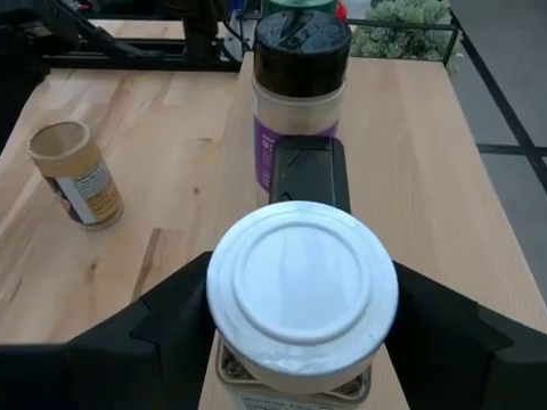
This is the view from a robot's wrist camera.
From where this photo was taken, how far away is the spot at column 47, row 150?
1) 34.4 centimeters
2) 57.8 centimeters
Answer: 1
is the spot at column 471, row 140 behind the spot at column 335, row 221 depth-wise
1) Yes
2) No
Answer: 1
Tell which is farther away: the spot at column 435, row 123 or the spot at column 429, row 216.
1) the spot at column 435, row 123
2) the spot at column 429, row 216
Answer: 1
